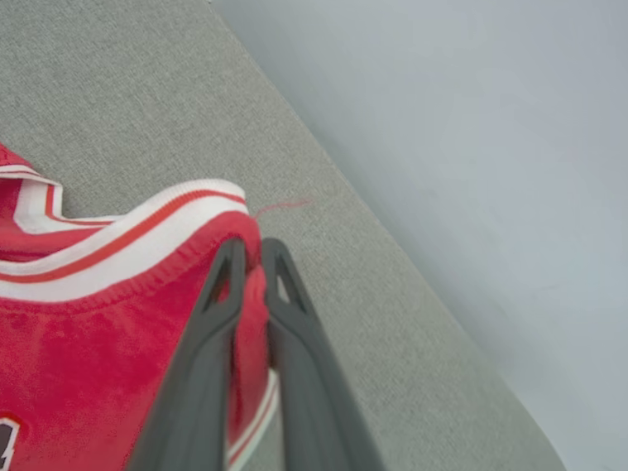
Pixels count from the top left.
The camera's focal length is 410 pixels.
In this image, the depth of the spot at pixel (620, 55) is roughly 30.0 cm.
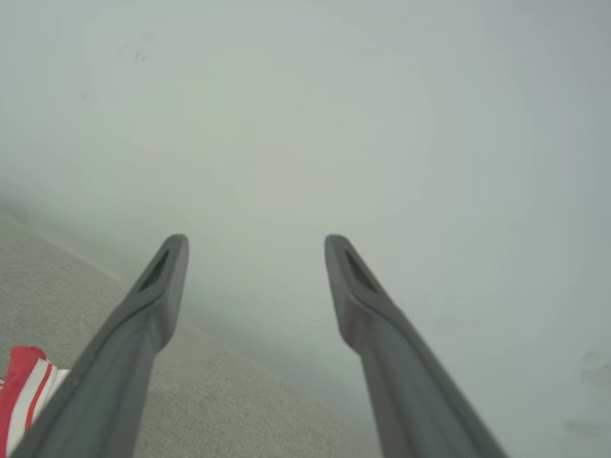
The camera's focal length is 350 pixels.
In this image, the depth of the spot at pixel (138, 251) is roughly 57.8 cm.
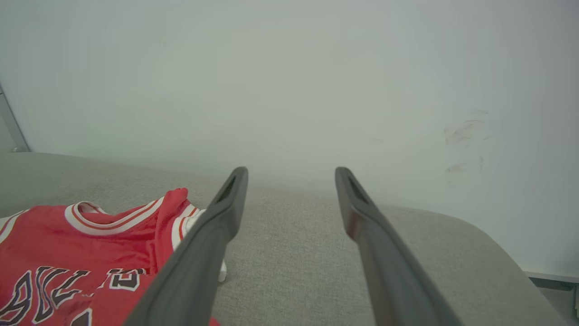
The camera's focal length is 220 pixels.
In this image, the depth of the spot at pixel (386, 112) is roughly 50.4 cm.
